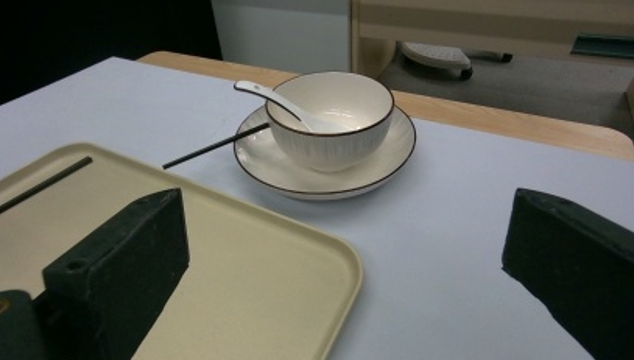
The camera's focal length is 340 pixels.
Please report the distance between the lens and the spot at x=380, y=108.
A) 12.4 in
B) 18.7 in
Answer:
A
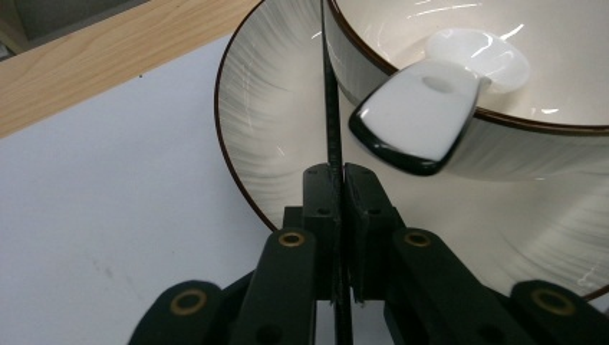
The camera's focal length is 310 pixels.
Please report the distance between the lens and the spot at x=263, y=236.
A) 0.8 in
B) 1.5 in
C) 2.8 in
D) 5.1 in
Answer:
D
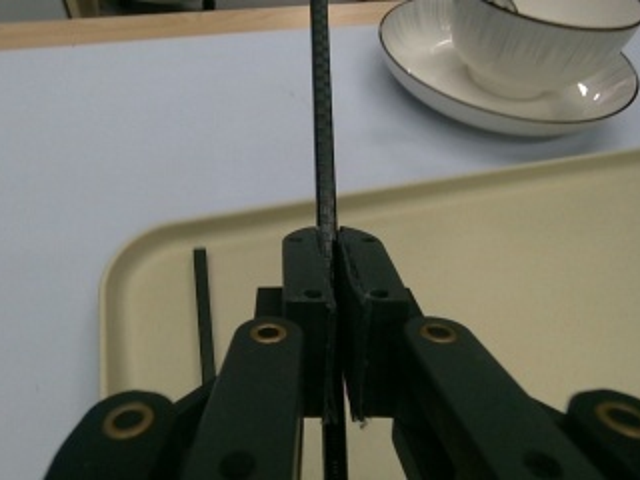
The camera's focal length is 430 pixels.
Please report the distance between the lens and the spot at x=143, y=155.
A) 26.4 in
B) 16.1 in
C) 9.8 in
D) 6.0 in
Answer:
C
